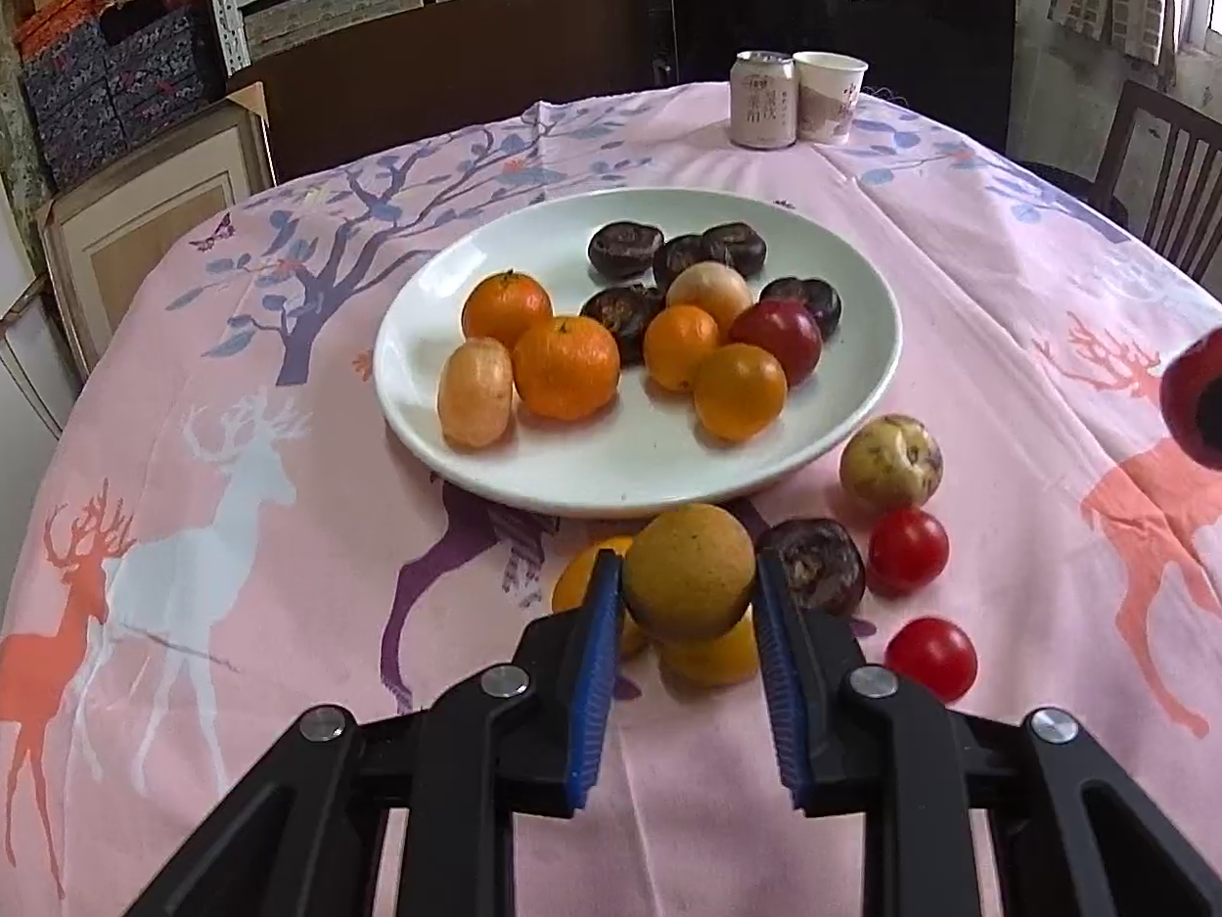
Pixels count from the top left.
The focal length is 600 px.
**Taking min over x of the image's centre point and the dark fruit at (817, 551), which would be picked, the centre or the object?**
the centre

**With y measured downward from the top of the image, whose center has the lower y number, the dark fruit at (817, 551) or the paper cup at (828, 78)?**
the paper cup

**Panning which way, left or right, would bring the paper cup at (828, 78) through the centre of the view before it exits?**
right

